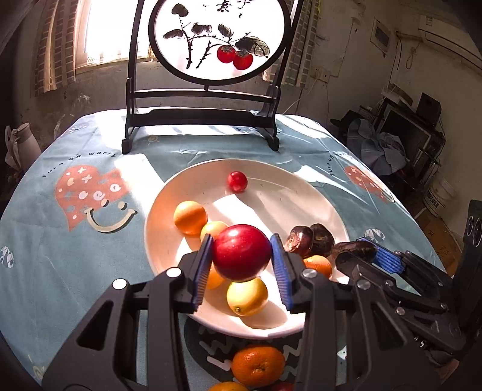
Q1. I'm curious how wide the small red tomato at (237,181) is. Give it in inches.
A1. Side to side, the width of the small red tomato at (237,181) is about 1.2 in.

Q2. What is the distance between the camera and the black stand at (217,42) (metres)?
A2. Relative to the camera, the black stand at (217,42) sits at a depth of 0.297 m.

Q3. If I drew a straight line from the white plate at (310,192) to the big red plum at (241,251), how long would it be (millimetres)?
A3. The distance of the white plate at (310,192) from the big red plum at (241,251) is about 219 mm.

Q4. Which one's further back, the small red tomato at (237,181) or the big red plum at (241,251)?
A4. Comparing the small red tomato at (237,181) with the big red plum at (241,251), the object at greater depth is the small red tomato.

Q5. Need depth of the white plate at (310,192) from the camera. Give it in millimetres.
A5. The distance between the lens and the white plate at (310,192) is 288 mm.

